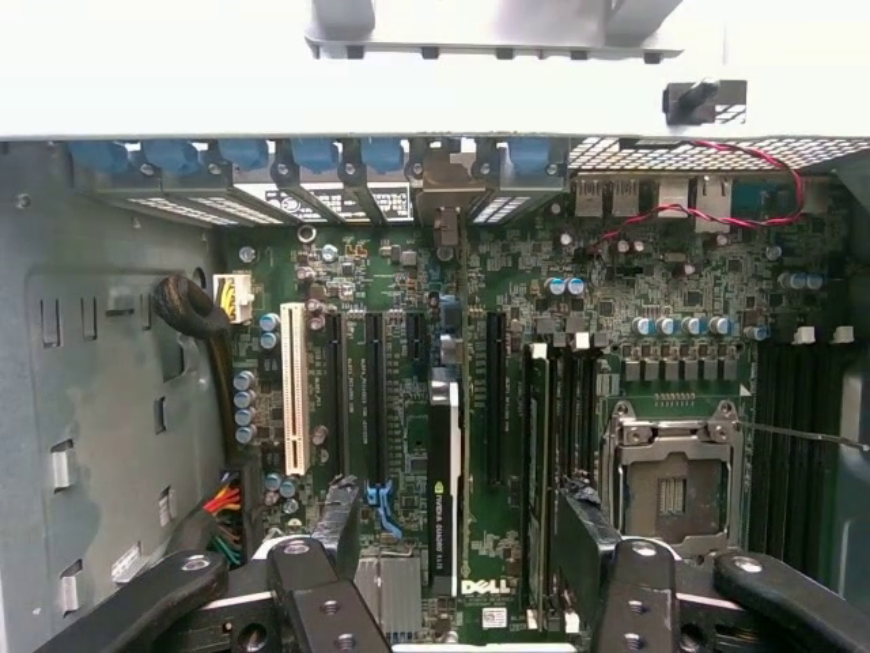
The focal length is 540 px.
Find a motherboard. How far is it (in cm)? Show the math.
Position in the image: (533, 357)
Edge pixels: (236, 416), (756, 409)
Size in the image = sqrt((756 - 236)^2 + (416 - 409)^2) = 520 px
True size ≈ 27.2 cm
Distance = focal length * true size / size in the image = 540 * 27.2 / 520 = 28.2 cm
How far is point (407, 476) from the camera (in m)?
0.282
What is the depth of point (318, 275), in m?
0.271
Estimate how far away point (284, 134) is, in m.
0.121
